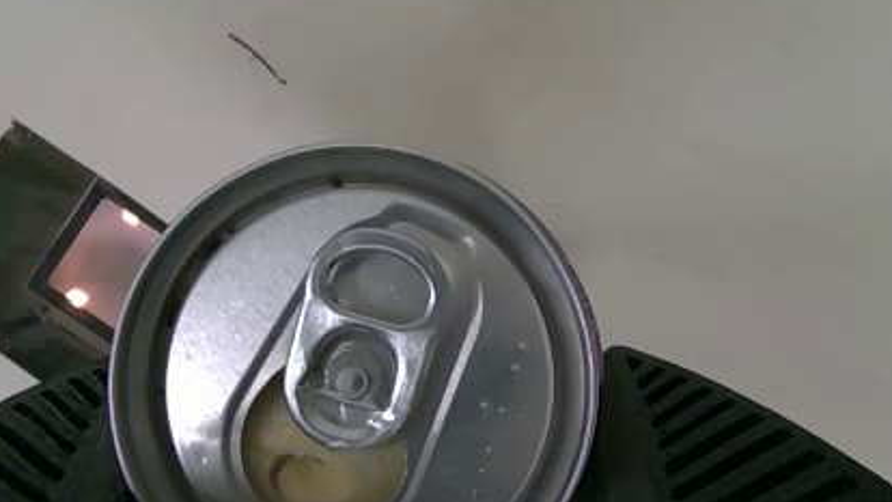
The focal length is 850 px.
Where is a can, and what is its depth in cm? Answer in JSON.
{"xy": [494, 449], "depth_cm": 9.7}
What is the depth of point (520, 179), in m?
0.248
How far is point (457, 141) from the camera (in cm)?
24.8
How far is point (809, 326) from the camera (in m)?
0.246
